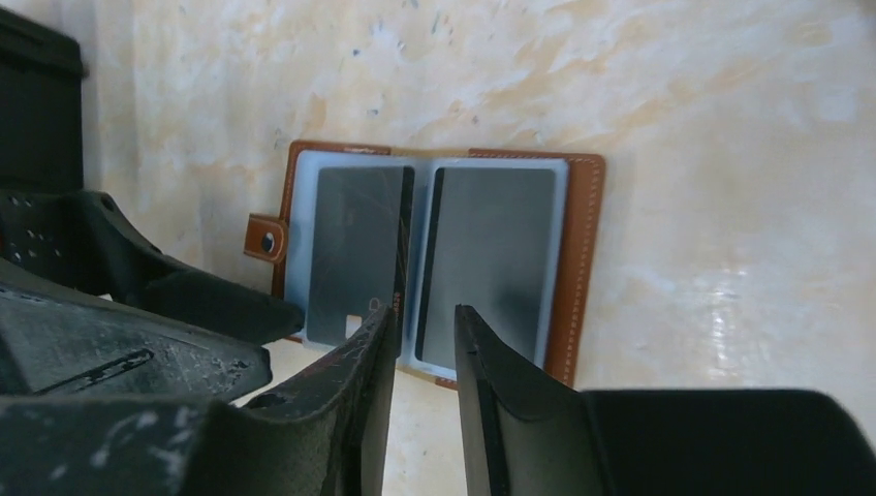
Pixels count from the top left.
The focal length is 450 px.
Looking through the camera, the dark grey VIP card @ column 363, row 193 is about 0.210 m away.
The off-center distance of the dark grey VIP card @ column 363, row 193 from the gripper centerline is 0.031 m to the left.
